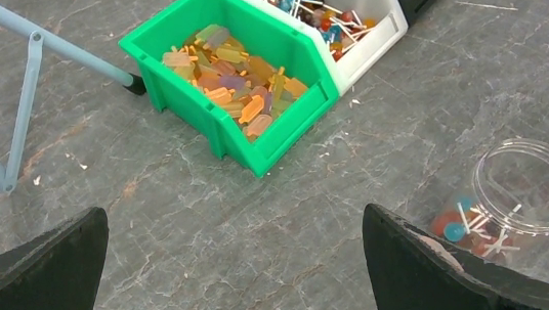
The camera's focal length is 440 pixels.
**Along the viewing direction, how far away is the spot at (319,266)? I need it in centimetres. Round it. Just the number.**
38

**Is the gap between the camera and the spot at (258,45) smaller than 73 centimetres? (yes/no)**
Yes

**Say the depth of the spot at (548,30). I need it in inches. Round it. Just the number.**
21

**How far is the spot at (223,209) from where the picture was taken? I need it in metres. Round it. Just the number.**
0.41

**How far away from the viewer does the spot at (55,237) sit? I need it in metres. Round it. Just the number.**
0.10

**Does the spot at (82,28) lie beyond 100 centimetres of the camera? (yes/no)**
No

